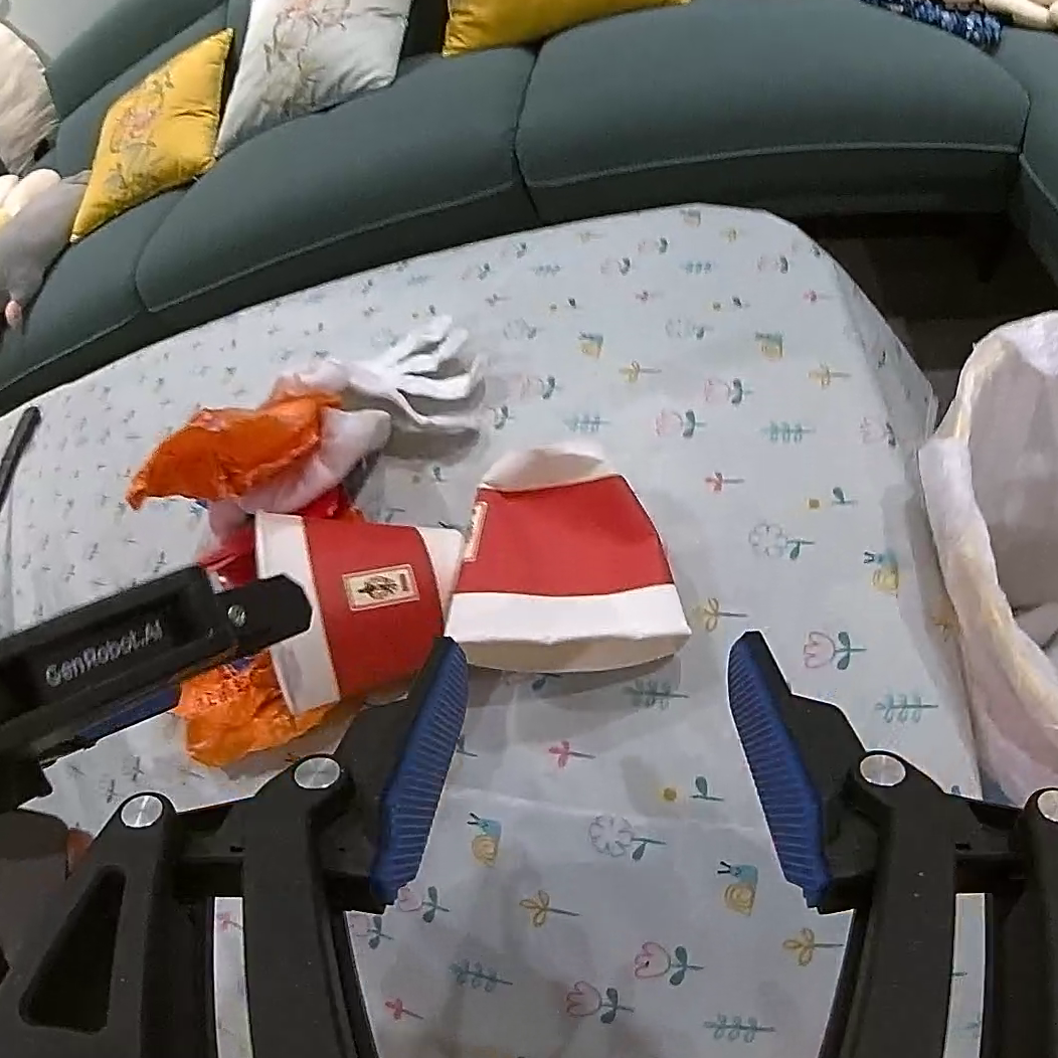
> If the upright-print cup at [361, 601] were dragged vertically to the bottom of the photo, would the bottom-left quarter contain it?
yes
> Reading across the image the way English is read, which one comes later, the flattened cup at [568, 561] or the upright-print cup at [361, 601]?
the flattened cup
